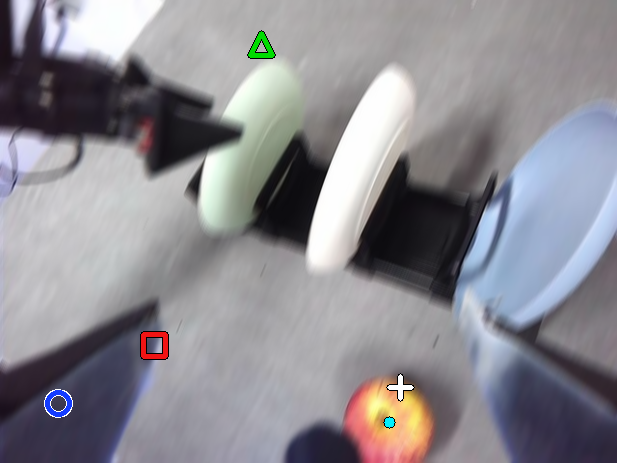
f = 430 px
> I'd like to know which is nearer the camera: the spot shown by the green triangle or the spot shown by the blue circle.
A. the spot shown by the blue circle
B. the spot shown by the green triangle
A. the spot shown by the blue circle
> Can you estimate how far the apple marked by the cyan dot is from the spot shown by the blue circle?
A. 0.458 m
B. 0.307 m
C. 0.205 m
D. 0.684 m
B. 0.307 m
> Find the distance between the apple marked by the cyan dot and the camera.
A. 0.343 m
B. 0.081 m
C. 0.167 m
A. 0.343 m
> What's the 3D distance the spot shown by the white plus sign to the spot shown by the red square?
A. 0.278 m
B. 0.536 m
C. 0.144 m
A. 0.278 m
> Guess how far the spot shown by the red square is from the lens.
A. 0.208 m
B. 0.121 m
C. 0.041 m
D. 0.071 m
B. 0.121 m
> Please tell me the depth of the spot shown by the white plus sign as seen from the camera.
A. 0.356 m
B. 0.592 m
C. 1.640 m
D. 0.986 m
A. 0.356 m
